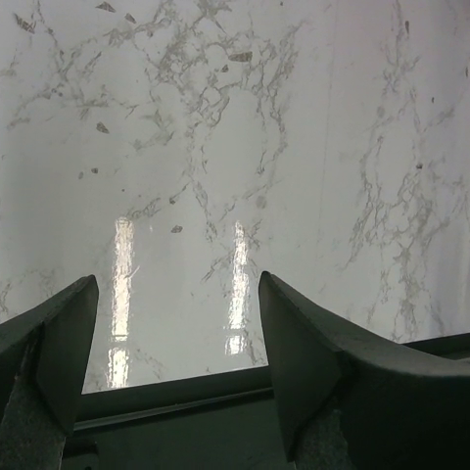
from the fingertips, is the black rail at <185, 401> under 48 centimeters away Answer: Yes
